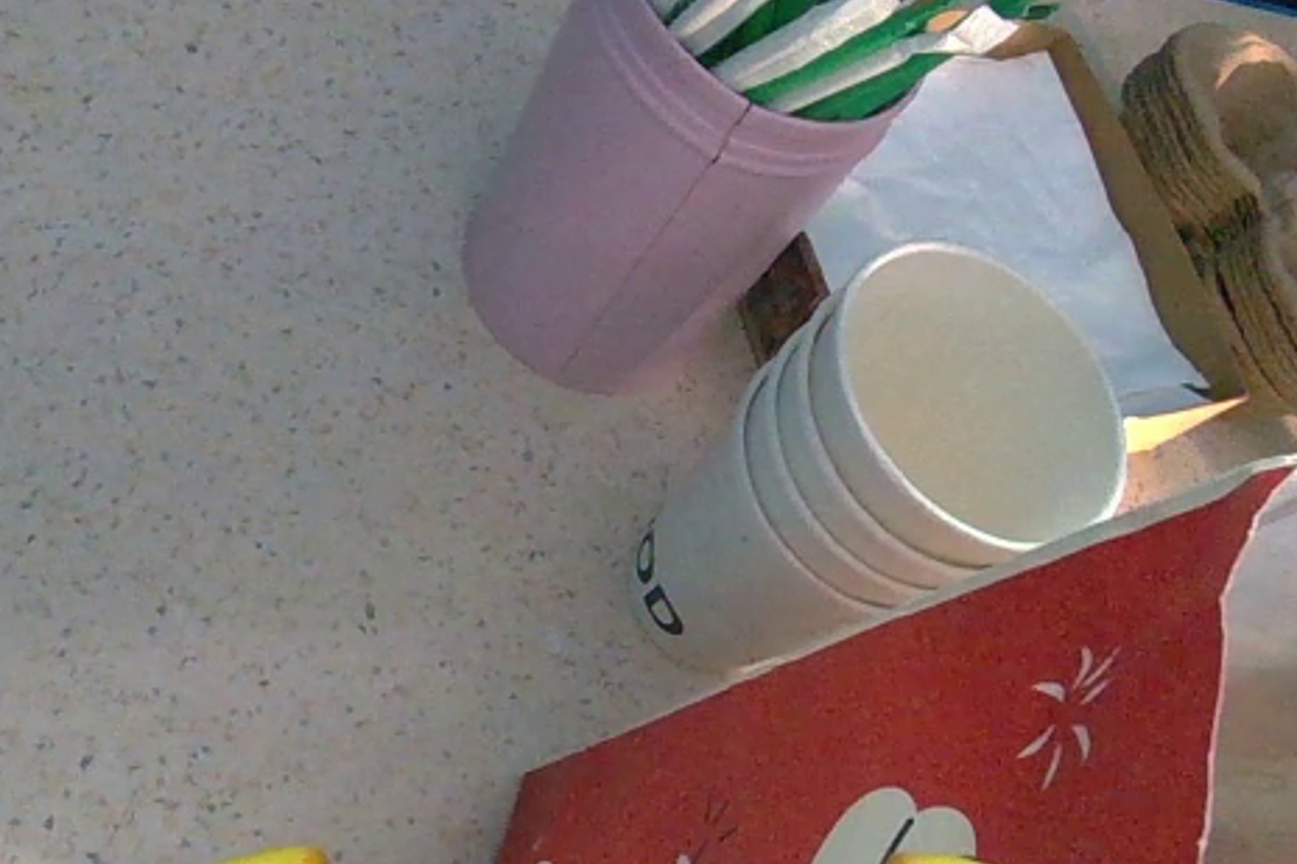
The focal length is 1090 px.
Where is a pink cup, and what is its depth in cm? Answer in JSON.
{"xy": [649, 191], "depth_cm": 32.4}
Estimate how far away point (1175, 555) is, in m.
0.13
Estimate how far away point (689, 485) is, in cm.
34.4
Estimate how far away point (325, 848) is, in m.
0.33
